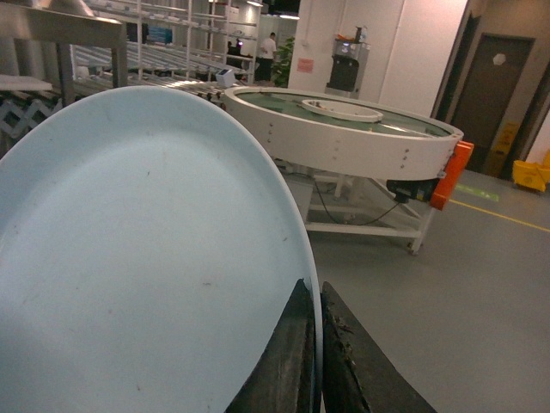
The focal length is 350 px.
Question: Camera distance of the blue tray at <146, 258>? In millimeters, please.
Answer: 128 millimeters

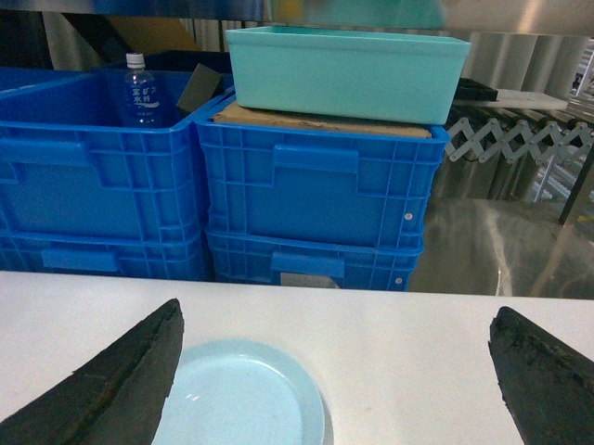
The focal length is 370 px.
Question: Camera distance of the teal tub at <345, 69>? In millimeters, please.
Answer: 482 millimeters

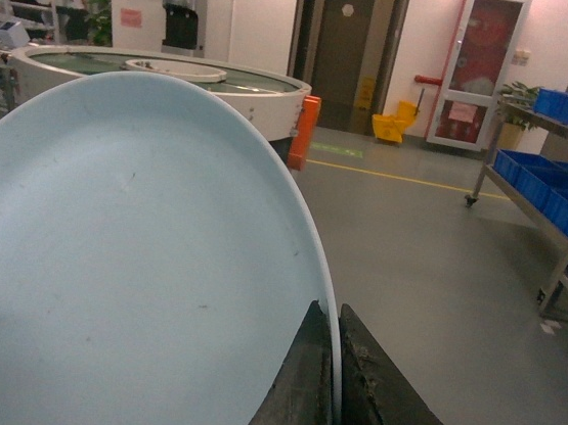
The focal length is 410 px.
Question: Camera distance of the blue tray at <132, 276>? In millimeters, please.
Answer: 133 millimeters

